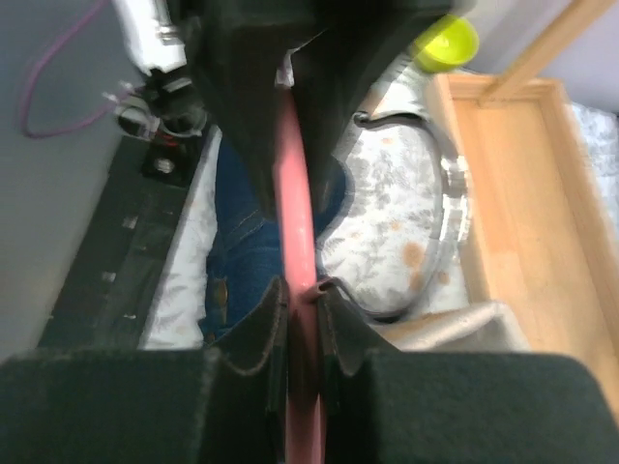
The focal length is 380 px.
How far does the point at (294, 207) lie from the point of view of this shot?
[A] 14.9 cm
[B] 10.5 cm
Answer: A
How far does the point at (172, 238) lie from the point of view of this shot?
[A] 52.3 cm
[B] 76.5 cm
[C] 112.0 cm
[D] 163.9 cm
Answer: A
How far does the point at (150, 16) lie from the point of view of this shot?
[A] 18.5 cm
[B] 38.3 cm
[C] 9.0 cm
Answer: B
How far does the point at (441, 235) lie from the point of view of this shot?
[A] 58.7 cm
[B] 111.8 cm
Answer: A
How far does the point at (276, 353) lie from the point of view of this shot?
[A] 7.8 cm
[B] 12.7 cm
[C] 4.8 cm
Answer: A
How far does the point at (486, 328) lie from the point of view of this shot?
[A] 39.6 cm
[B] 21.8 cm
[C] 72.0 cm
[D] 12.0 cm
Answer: A
